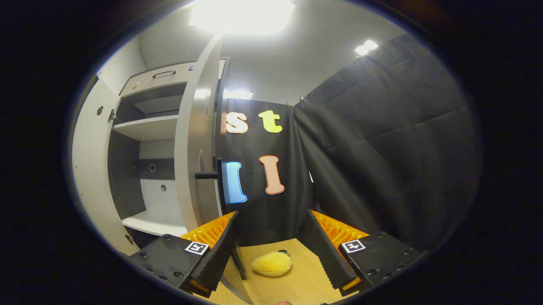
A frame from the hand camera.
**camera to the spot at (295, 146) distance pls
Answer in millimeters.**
It's roughly 1151 mm from the lens.

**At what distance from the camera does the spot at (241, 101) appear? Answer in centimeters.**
The spot at (241, 101) sits about 115.3 cm away.

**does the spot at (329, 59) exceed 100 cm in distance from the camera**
Yes

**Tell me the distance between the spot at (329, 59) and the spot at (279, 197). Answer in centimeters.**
About 221.9 cm, straight-line.

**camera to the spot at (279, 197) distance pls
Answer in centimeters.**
93.3 cm or so.

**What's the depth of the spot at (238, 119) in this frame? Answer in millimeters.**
The depth is 1027 mm.

